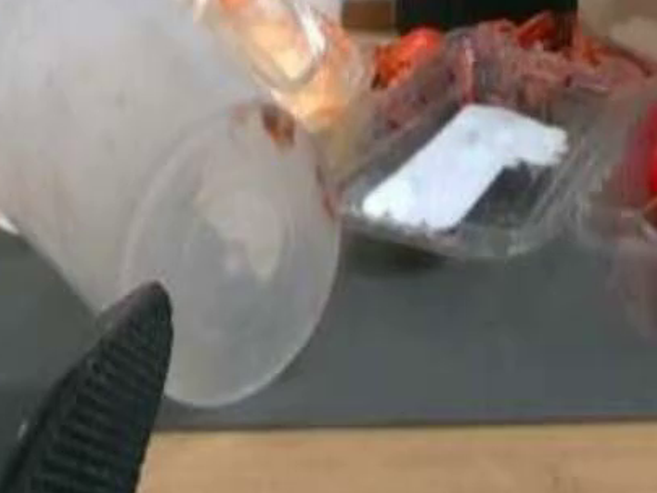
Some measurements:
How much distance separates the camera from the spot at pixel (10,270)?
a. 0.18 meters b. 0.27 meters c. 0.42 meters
b. 0.27 meters
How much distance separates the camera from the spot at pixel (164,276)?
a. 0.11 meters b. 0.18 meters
b. 0.18 meters
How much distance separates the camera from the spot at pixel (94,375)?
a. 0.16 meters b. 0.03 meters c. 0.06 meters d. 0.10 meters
d. 0.10 meters
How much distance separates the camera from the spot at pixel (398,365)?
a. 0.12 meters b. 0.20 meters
b. 0.20 meters
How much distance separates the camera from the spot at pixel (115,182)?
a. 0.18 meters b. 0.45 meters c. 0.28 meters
a. 0.18 meters
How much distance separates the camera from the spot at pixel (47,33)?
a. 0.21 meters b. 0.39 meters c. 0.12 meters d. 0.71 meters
a. 0.21 meters
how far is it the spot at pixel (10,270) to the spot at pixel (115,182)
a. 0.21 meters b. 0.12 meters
b. 0.12 meters
